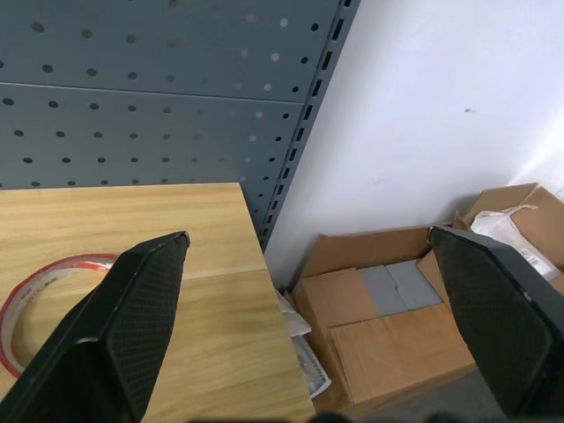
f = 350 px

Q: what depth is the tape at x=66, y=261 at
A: approx. 24.9 cm
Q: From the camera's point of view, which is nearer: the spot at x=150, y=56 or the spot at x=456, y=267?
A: the spot at x=456, y=267
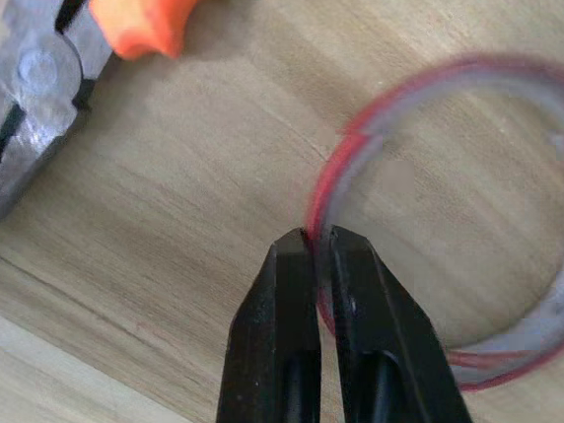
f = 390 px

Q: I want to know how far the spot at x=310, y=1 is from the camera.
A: approx. 8.9 cm
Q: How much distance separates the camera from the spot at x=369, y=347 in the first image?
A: approx. 69.8 cm
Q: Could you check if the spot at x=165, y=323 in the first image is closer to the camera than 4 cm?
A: no
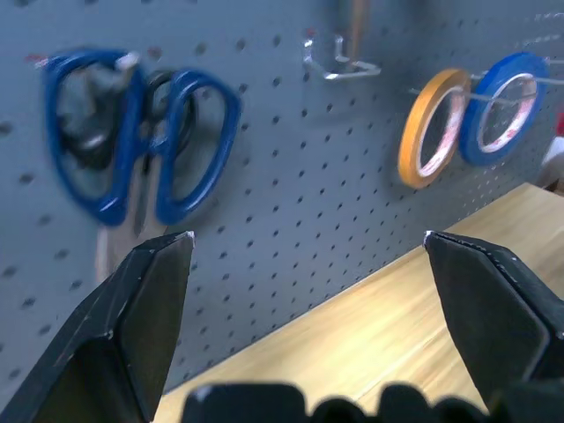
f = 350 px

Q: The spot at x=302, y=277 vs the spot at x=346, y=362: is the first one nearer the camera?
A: no
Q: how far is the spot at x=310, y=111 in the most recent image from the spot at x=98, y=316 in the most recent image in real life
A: approx. 23.0 cm
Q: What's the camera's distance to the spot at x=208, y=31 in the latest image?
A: approx. 19.5 cm
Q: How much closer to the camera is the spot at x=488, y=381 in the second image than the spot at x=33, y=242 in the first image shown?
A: 14.9 cm
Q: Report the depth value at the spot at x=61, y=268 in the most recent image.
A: approx. 20.9 cm
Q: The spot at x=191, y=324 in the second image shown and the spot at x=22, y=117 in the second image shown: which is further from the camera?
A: the spot at x=191, y=324 in the second image shown
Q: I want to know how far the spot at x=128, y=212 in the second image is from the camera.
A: approx. 10.3 cm
